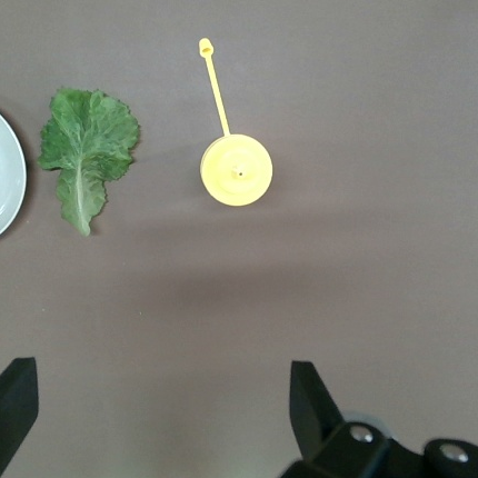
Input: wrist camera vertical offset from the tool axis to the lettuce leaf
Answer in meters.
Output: up: 0.111 metres
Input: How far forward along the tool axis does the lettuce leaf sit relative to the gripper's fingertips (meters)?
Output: about 0.372 metres
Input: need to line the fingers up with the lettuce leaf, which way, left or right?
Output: left
